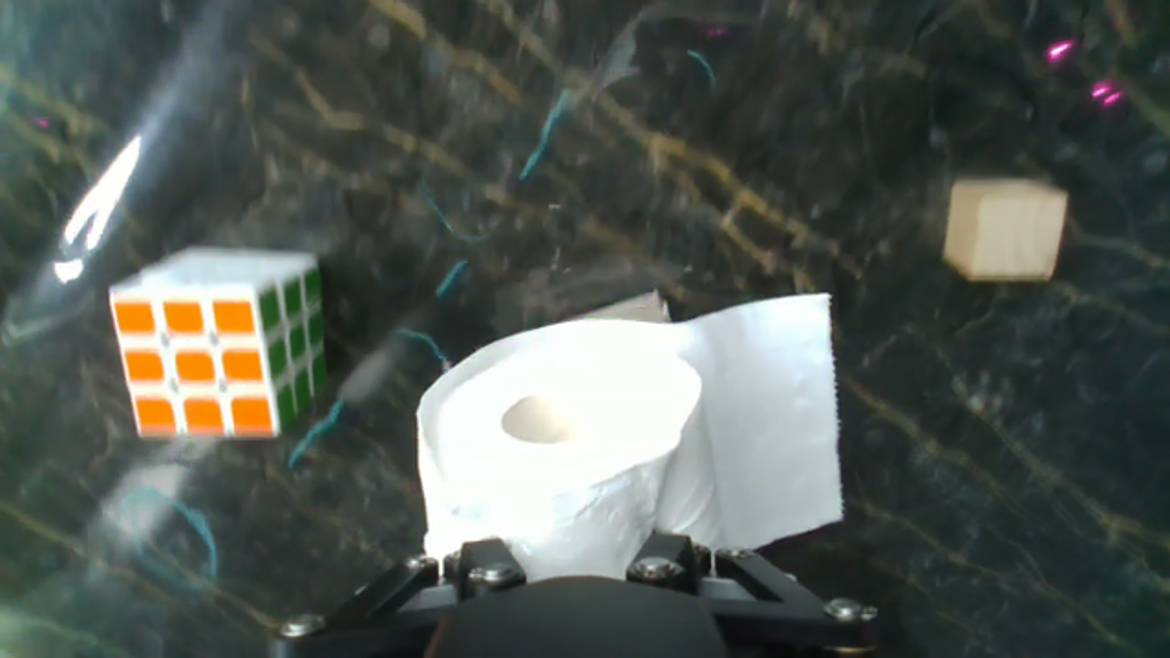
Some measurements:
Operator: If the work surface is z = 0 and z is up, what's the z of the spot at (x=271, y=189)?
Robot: around 0.0 centimeters
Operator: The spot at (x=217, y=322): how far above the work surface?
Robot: around 5.3 centimeters
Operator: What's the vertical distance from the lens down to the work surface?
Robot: around 31.7 centimeters
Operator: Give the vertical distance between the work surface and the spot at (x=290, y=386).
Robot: around 3.8 centimeters
